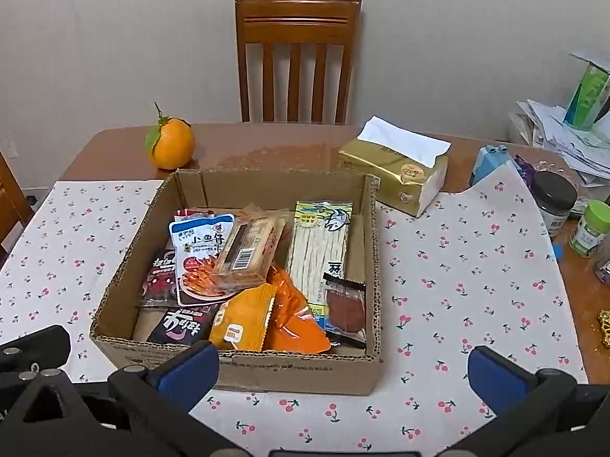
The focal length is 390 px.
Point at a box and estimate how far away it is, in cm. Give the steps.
Location: (411, 185)
Endpoints: (385, 204), (394, 151)
Size in the image = sqrt((394 - 385)**2 + (204 - 151)**2) = 54 px
Physical size ~ 7.5 cm
Depth = focal length * physical size / size in the image = 390 * 7.5 / 54 = 54.2 cm
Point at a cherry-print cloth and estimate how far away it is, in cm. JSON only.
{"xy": [469, 274], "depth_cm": 46.6}
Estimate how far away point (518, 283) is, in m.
0.462
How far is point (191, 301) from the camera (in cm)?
36.2
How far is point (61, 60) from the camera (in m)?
1.073
